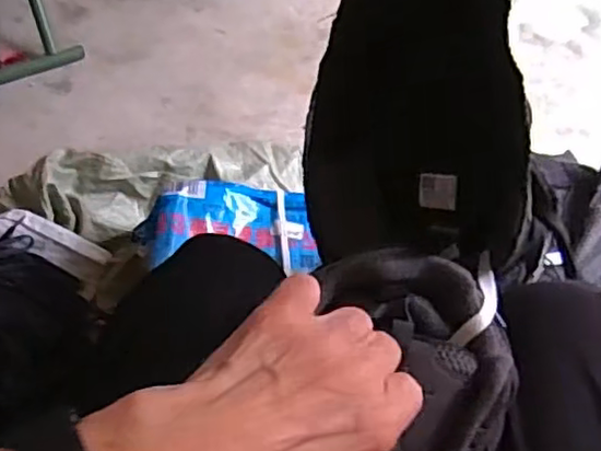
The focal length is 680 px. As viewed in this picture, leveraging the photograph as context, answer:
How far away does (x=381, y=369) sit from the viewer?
1.001ft

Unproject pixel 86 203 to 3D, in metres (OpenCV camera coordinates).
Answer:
(-0.287, -0.029, 0.880)

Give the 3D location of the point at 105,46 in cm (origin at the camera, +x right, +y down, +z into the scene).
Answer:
(-34.2, -30.8, 116.4)

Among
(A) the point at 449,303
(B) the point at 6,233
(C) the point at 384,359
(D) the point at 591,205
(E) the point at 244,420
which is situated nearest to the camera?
(E) the point at 244,420

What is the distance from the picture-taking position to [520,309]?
41.7cm

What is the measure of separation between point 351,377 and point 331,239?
27.0 centimetres

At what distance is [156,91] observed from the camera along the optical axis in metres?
1.136

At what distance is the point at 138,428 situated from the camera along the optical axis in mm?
232

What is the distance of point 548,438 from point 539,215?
0.169m

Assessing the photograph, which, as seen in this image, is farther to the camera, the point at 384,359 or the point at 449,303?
the point at 449,303

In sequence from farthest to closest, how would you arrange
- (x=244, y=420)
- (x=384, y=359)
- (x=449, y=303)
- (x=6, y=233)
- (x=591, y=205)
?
(x=6, y=233), (x=591, y=205), (x=449, y=303), (x=384, y=359), (x=244, y=420)

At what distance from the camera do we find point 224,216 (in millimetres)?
775

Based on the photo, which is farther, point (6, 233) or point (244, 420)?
point (6, 233)

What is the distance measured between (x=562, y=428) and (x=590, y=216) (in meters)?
0.270

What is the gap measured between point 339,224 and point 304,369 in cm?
27.8

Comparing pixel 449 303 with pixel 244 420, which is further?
pixel 449 303

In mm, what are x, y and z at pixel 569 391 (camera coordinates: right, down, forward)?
(142, 92, 398)

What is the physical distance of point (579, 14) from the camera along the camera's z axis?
135.3 cm

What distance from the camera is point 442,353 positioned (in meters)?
0.364

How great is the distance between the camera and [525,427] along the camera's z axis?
390 mm

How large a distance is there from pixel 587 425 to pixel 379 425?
16.6cm

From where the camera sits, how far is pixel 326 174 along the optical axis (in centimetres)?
54.0

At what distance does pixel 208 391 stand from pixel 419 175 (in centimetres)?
32.3
